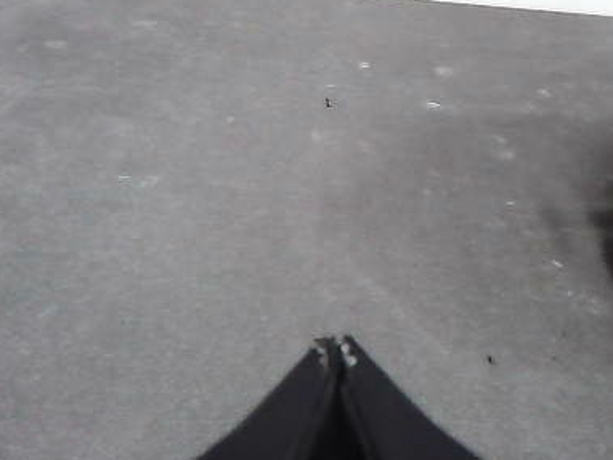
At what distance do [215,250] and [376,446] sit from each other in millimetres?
273

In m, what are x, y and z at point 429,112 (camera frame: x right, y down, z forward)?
(0.088, -0.084, 0.514)

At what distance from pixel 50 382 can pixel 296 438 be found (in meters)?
0.21

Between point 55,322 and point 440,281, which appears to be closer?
point 55,322

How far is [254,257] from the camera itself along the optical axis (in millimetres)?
354

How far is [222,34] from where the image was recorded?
2.015ft

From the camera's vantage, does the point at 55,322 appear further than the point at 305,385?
Yes

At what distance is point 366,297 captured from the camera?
336 mm

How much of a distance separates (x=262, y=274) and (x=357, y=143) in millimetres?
154

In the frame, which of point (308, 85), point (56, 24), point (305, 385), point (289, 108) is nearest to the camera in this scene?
point (305, 385)

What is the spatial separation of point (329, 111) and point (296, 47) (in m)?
0.12

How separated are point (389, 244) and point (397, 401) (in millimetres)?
271

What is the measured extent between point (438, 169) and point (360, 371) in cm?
34.5

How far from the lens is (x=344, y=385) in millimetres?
109

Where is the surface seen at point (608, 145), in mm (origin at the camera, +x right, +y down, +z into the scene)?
(206, -58, 488)

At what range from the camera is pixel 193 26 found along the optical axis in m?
0.62

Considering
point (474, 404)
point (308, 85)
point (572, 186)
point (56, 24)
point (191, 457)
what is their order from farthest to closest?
point (56, 24) → point (308, 85) → point (572, 186) → point (474, 404) → point (191, 457)

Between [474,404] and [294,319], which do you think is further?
[294,319]

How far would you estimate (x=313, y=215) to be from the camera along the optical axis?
1.281ft

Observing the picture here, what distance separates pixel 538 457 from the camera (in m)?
0.27

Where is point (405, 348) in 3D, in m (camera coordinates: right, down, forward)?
(0.042, 0.050, 0.309)

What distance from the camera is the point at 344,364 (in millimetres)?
117

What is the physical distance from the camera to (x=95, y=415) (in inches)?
10.56
